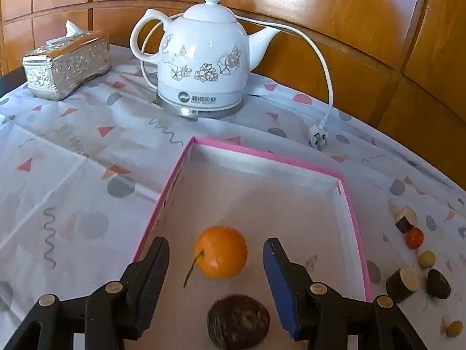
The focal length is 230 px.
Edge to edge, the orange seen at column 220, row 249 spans 39 millimetres.
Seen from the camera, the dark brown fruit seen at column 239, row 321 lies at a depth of 132 millimetres.
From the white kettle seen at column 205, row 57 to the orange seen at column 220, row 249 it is 253 millimetres.
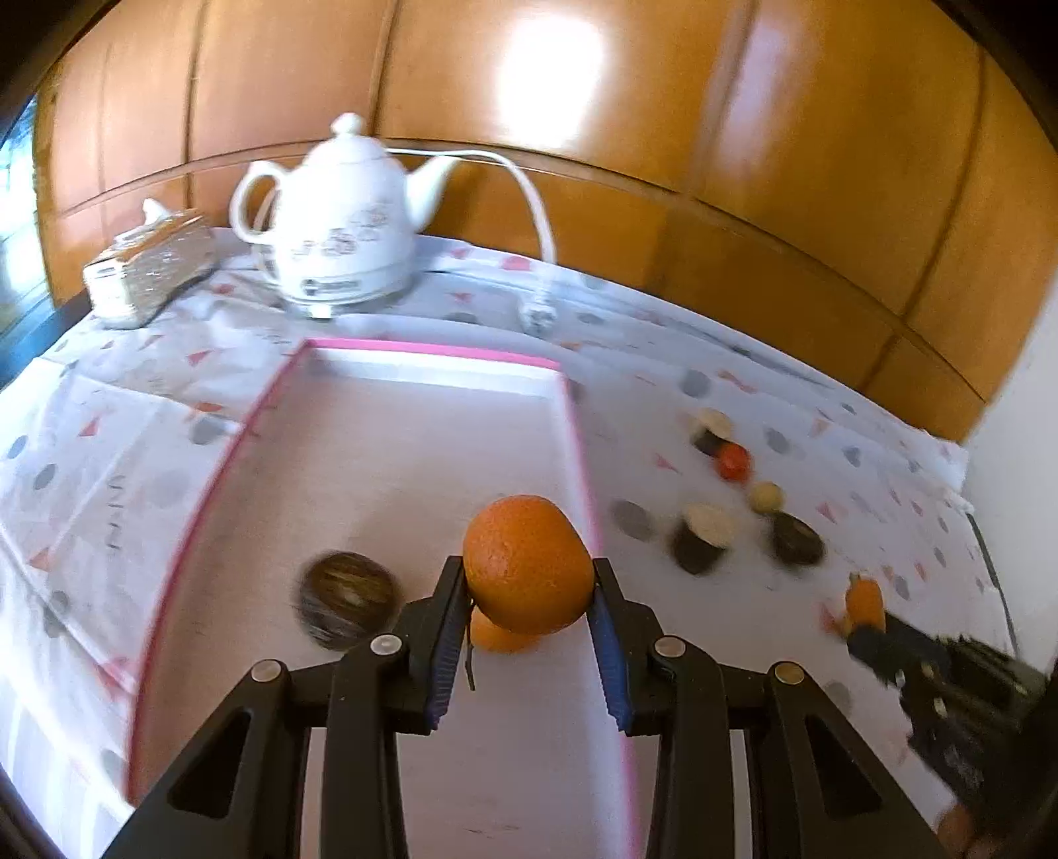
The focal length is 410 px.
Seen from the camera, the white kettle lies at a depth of 278 millimetres.
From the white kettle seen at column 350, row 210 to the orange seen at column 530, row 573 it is 338 millimetres.
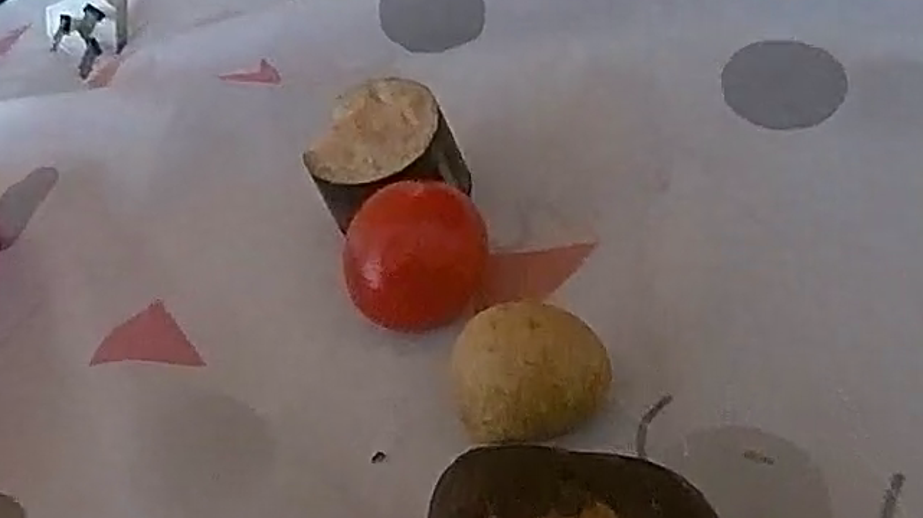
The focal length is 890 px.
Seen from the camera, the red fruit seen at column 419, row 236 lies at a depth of 167 millimetres.
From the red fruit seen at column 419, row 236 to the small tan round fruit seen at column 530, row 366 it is 40 millimetres.
